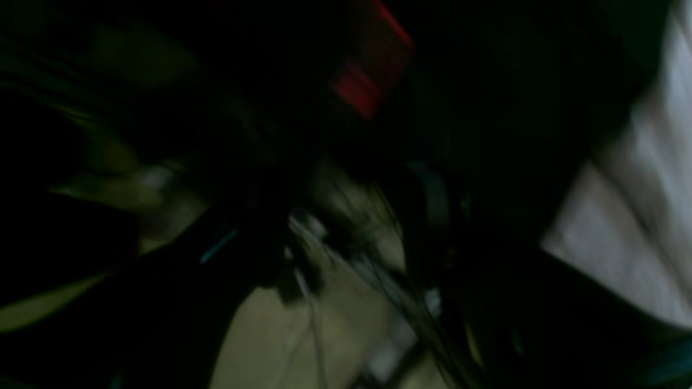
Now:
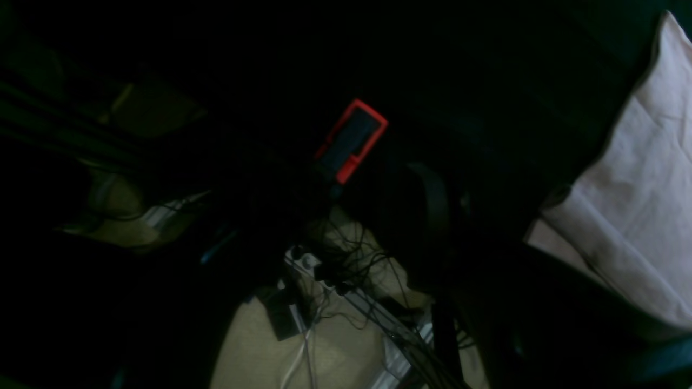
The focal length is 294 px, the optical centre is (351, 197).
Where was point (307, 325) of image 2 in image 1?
[314, 293]
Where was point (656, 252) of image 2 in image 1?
out of view
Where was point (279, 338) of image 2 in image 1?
[286, 305]
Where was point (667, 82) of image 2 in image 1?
out of view
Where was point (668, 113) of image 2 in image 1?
out of view
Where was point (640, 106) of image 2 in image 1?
out of view
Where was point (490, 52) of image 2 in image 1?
out of view
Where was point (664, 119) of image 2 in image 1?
out of view
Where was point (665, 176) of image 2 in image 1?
out of view
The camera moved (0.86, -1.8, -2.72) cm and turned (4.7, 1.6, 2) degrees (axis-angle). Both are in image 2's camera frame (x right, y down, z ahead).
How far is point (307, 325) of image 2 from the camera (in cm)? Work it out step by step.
In image 1: (314, 293)
Lens distortion: small
Without the rotation = (314, 293) rotated by (-4.7, -1.6, -2) degrees = (308, 322)
Parallax in y = 322 - 325 = -3 px, too small to triangulate
Depth by eye ≈ 89.3 cm
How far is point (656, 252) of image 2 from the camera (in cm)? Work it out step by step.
In image 1: out of view, so can't triangulate
Depth by eye ≈ 22.0 cm
